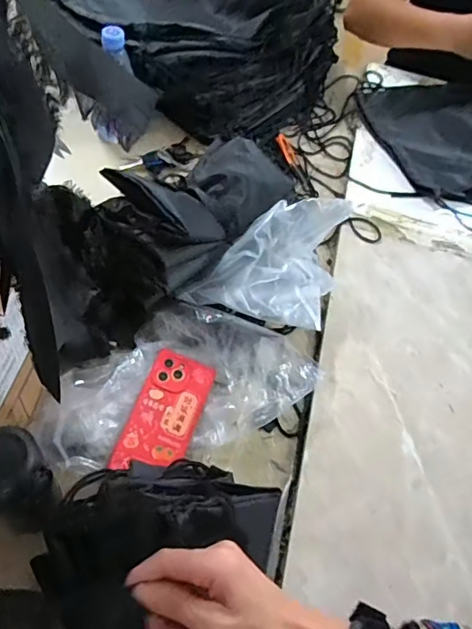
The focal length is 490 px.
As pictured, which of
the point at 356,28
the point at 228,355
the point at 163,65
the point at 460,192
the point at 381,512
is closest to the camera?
the point at 381,512

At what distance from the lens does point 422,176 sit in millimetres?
858

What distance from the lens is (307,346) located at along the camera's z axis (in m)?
0.680

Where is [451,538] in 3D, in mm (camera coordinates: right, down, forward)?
(241, 253, 561)

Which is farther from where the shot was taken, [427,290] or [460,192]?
[460,192]

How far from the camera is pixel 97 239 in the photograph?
60.0 cm

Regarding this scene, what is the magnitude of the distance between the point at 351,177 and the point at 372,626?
0.702 m

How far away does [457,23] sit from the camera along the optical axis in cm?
91.9

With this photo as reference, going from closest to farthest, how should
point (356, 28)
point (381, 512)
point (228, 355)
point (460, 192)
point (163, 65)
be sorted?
point (381, 512) → point (228, 355) → point (163, 65) → point (460, 192) → point (356, 28)

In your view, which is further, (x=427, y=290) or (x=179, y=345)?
(x=427, y=290)

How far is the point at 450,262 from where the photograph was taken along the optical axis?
779 mm

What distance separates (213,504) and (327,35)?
869 millimetres

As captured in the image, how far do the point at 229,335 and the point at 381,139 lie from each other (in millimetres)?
511

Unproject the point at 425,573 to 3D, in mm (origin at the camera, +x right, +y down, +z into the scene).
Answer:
(203, 280, 534)

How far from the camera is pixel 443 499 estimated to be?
0.586 meters

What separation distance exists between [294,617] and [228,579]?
0.175 feet

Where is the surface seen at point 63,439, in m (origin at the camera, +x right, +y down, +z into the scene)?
(-0.189, 0.137, 0.508)

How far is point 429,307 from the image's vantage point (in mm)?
735

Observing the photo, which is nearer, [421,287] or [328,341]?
[328,341]

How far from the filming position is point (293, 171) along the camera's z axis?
846mm

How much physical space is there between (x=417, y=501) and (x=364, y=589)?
12.5cm

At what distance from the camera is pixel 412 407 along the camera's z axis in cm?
63.8

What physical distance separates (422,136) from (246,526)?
2.574ft
